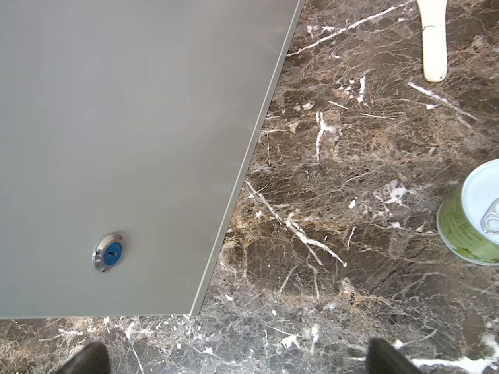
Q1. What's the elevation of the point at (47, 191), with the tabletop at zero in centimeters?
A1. It's 23.1 cm up.

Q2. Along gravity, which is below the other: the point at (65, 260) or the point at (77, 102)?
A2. The point at (65, 260) is lower.

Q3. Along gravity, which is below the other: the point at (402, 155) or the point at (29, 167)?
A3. It's the point at (402, 155).

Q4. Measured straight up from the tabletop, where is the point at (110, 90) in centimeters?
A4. Its height is 22.4 cm.

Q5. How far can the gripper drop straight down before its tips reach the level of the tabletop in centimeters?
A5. The drop is 22.3 cm.

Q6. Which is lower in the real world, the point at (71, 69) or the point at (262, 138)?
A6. It's the point at (262, 138).

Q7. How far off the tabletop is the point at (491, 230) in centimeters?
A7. Its height is 6.0 cm.

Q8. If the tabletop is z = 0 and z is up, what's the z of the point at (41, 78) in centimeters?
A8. It's 25.8 cm up.

